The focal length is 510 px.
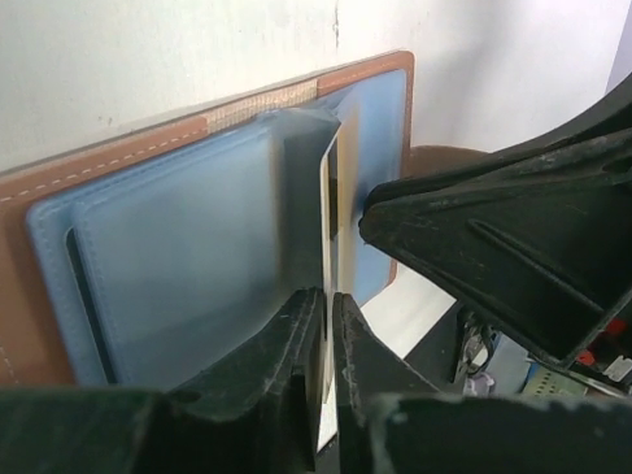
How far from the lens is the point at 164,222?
11.8cm

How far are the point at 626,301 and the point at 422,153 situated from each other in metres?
0.101

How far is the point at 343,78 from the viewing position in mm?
162

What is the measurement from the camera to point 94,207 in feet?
0.340

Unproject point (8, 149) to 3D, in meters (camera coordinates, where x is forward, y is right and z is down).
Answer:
(0.093, -0.055, -0.016)

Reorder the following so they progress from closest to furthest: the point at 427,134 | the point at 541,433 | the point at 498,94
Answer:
the point at 541,433
the point at 427,134
the point at 498,94

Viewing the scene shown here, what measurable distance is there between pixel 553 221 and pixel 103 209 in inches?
5.10

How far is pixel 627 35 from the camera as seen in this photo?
548 mm

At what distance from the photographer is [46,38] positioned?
9.2cm

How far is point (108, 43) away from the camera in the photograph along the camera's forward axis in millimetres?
101

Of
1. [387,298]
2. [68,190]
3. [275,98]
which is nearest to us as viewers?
[68,190]

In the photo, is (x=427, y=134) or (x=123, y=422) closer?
(x=123, y=422)

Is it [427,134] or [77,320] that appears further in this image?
[427,134]

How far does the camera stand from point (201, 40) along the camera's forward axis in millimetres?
118

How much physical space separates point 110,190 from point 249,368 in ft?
0.157

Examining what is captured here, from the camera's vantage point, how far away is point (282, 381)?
0.281ft

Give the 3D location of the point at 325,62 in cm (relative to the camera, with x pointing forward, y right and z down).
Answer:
(15.5, 0.3, -5.3)

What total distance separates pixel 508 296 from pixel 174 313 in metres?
0.109

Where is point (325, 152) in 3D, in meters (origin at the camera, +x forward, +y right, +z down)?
(0.143, 0.003, -0.024)

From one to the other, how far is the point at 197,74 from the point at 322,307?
0.067 metres

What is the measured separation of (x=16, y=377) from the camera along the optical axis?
0.106m

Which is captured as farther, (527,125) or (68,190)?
(527,125)
